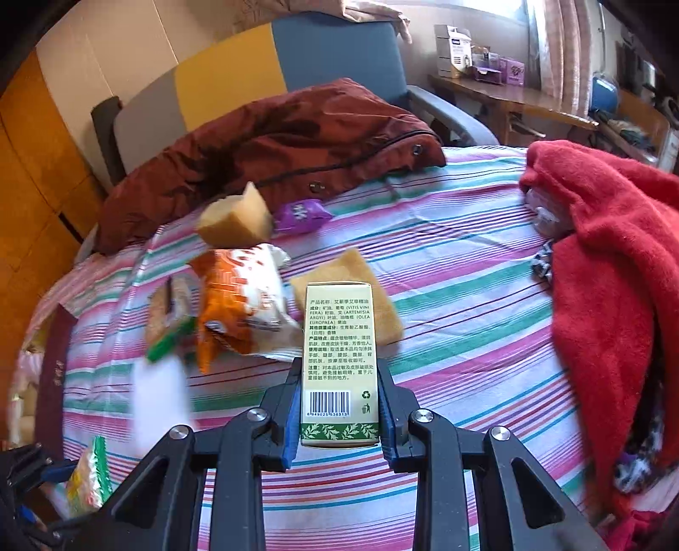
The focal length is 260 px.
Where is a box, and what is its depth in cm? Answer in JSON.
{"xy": [340, 416], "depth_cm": 8.9}
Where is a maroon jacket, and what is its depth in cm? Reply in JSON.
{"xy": [314, 142], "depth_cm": 27.8}
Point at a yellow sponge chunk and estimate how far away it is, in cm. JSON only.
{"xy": [237, 221], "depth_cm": 23.4}
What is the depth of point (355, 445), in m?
0.085
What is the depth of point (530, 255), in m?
0.195
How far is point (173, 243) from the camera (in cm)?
31.2
